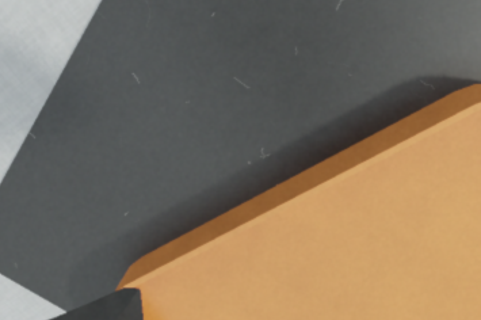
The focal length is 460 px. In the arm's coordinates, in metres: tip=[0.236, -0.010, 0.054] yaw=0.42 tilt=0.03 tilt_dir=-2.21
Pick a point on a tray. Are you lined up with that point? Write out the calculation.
Tray: pixel (396, 242)
Going straight down, the gripper lands at: (310, 138)
Offset right in the picture ≈ 0.044 m
Offset up in the picture ≈ -0.050 m
Picture right, in the arm's axes = (cos(yaw), sin(yaw)) = (cos(0.42), sin(0.42)) = (0.913, 0.408)
Picture up, in the arm's axes = (-sin(yaw), cos(yaw)) = (-0.408, 0.913)
Move = offset right × picture right + offset up × picture up = 0.044 × (0.913, 0.408) + (-0.050) × (-0.408, 0.913) = (0.061, -0.028) m
Goal = tip + move = (0.236, -0.010) + (0.061, -0.028) = (0.297, -0.038) m
Distance to move = √(0.061² + (-0.028)²) = 0.067 m
Lined up (within 0.02 m)? 0.067 ≥ 0.02, so no
